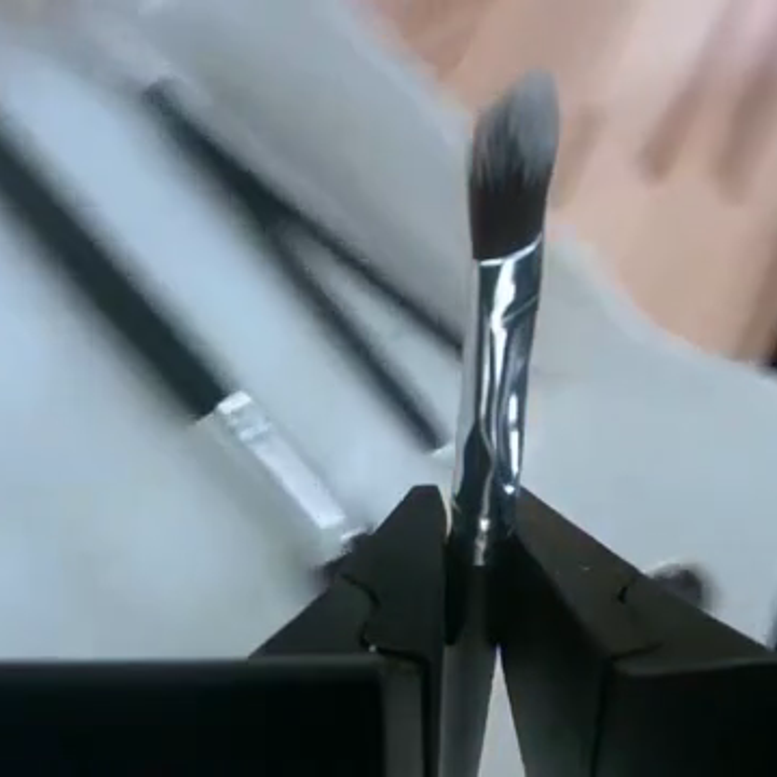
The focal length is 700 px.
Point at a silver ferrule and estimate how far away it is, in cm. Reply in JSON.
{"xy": [501, 331], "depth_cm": 8.4}
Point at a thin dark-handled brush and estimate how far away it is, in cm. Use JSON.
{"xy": [506, 266], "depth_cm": 8.3}
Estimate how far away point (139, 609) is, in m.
0.151
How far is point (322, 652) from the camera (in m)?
0.059
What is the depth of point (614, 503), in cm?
17.9
